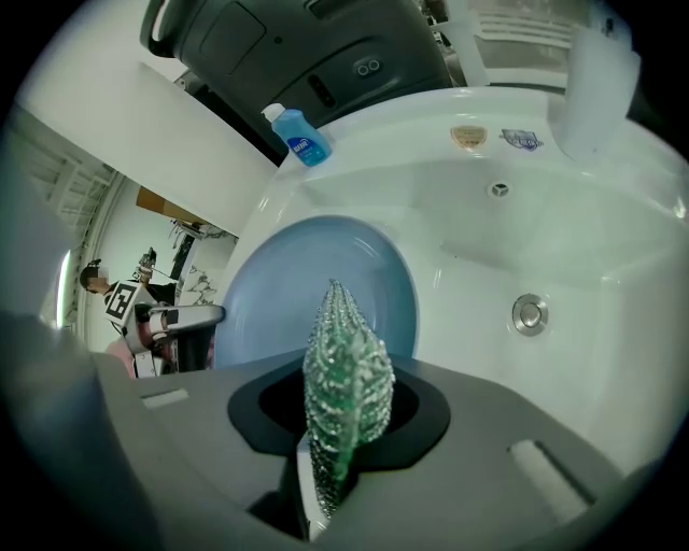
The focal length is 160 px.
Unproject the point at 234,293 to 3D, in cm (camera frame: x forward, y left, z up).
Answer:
(20.4, 15.8, -3.5)

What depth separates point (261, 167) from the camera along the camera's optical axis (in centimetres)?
41.1

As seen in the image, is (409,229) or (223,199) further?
(223,199)

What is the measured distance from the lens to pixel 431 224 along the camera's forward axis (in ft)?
0.66

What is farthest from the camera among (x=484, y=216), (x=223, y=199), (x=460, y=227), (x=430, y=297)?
(x=223, y=199)

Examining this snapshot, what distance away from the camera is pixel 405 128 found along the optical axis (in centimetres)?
15.4

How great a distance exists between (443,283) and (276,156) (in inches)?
23.92

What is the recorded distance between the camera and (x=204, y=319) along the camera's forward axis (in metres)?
0.16

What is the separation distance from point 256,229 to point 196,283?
0.58 meters

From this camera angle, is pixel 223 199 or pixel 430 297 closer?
pixel 430 297

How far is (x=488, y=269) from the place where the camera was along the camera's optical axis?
187mm

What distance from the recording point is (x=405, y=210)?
20.1 centimetres

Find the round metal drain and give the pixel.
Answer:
(528, 313)

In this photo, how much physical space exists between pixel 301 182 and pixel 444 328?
0.31 metres

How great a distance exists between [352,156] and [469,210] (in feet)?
0.54

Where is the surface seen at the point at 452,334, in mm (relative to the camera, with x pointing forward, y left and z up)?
(189, -146, -89)

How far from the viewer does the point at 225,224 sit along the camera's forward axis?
407 mm

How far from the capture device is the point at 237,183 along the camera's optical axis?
37.3 centimetres
